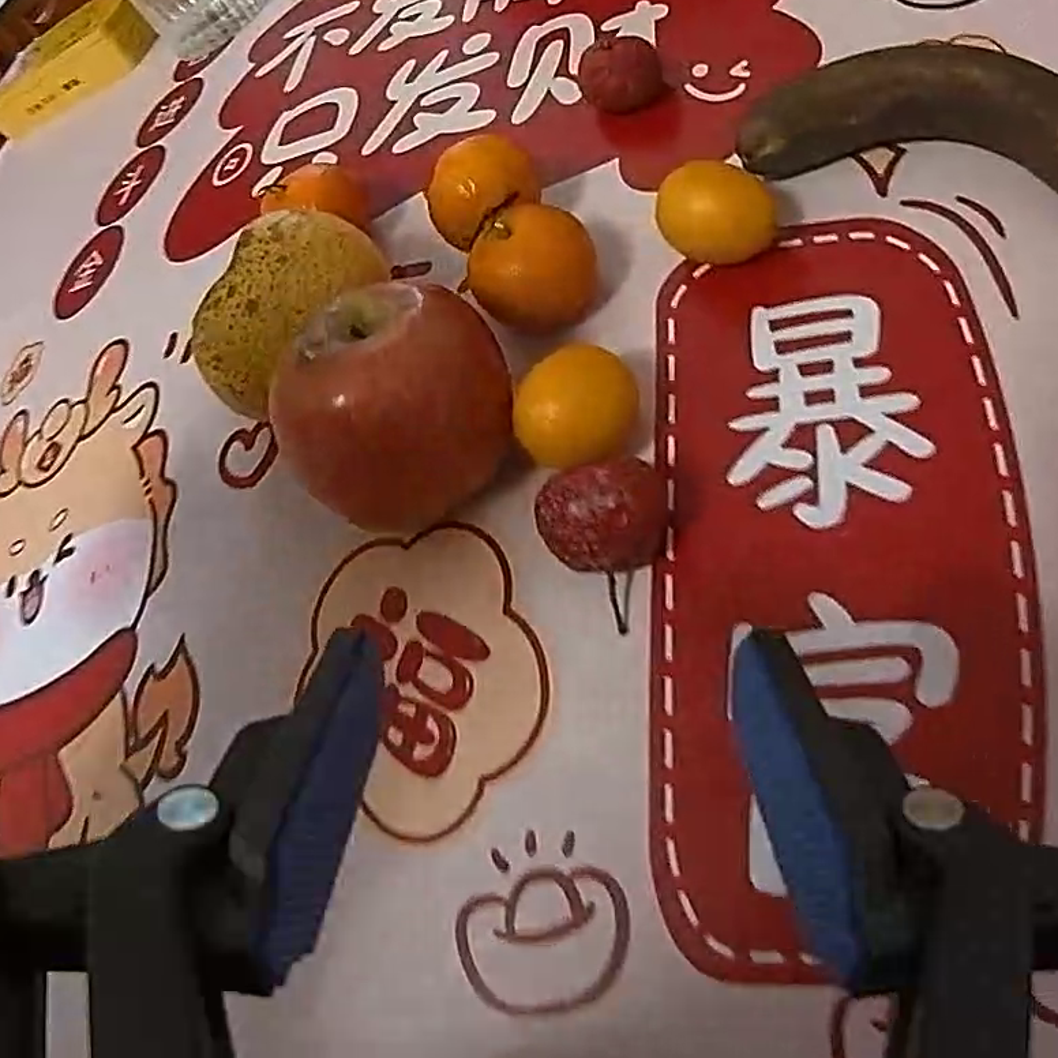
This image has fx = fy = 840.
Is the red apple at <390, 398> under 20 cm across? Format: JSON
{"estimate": true}
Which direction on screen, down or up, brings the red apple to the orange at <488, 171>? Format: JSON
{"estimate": "up"}
